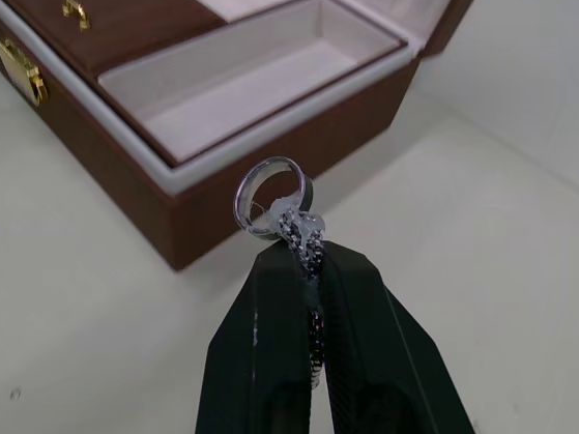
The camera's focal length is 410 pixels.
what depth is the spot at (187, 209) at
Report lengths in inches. 6.1 in.
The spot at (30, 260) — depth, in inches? 7.0 in.
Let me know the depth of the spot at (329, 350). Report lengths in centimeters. 7.5 cm.
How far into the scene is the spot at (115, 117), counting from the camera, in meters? 0.165 m.
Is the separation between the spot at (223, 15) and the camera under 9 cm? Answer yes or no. No.
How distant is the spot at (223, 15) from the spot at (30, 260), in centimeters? 16.1 cm.
